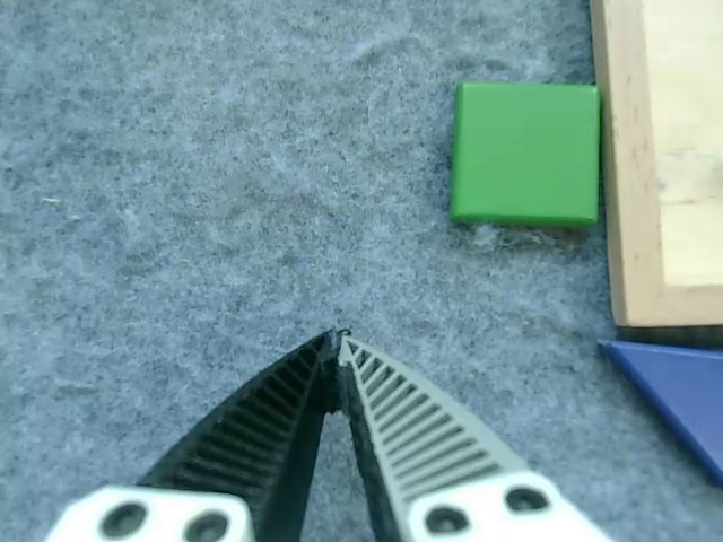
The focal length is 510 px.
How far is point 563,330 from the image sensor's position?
0.128 metres

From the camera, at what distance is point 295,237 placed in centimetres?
13.5

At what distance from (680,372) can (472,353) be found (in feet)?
0.152

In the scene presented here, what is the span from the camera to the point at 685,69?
129mm

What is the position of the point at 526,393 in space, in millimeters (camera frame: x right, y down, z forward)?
(41, 30, 127)

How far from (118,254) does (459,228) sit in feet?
0.299

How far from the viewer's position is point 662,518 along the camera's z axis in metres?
0.123

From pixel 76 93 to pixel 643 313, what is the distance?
15.8cm

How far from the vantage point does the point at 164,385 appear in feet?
0.438

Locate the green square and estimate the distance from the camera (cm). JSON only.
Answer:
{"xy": [525, 153], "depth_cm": 12.4}

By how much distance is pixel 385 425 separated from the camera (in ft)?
0.303

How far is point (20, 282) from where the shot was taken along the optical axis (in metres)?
0.139

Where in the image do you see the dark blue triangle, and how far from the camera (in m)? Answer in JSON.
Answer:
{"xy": [678, 383], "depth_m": 0.117}

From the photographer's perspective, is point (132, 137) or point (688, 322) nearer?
point (688, 322)

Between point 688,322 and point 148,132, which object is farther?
point 148,132

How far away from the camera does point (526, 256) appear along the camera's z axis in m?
0.130

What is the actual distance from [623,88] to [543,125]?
2.1cm

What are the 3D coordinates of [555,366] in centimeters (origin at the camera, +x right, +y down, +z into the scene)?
(4.8, 2.3, 12.7)
